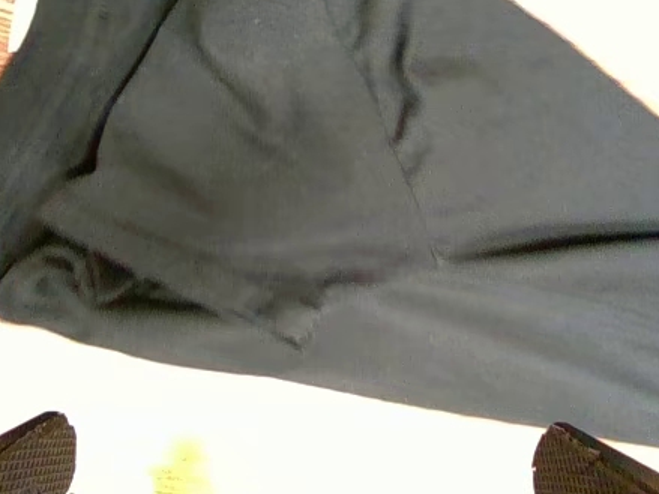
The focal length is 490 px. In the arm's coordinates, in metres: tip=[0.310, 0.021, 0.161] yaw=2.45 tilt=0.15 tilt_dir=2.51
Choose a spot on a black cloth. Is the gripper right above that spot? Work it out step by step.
Black cloth: pixel (338, 192)
Where the gripper would land: (256, 187)
Error right in the image ≈ 0.043 m
Error up in the image ≈ -0.005 m
Image right, in the arm's axes = (cos(yaw), sin(yaw)) = (cos(2.45), sin(2.45)) = (-0.770, 0.638)
Image up, in the arm's axes = (-sin(yaw), cos(yaw)) = (-0.638, -0.770)
Move = error right × image right + error up × image up = 0.043 × (-0.770, 0.638) + (-0.005) × (-0.638, -0.770) = (-0.030, 0.031) m
New position = tip + move = (0.310, 0.021) + (-0.030, 0.031) = (0.280, 0.052) m
Distance to move = √((-0.030)² + 0.031²) = 0.043 m
Lined up (within 0.02 m)? 0.043 ≥ 0.02, so no
